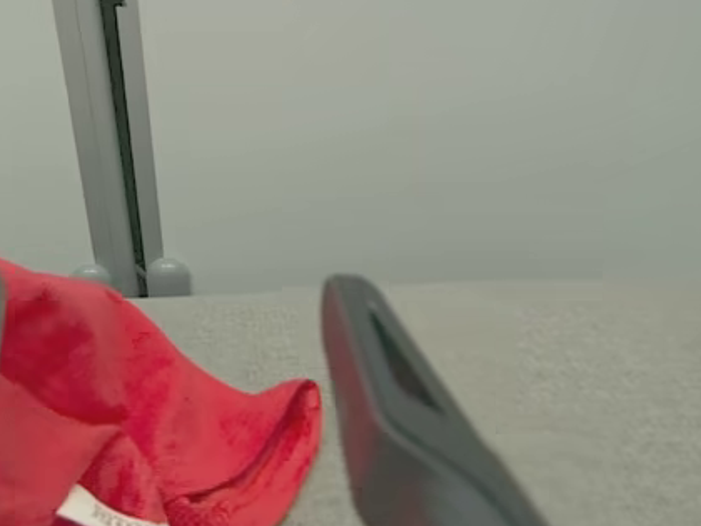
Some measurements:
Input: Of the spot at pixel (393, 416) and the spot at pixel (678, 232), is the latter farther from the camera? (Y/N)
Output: Y.
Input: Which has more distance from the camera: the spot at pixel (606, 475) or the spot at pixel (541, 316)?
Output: The spot at pixel (541, 316).
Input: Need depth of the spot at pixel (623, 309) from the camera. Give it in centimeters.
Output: 41.9 centimetres.
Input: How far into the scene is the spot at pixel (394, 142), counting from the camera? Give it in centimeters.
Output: 67.7 centimetres.
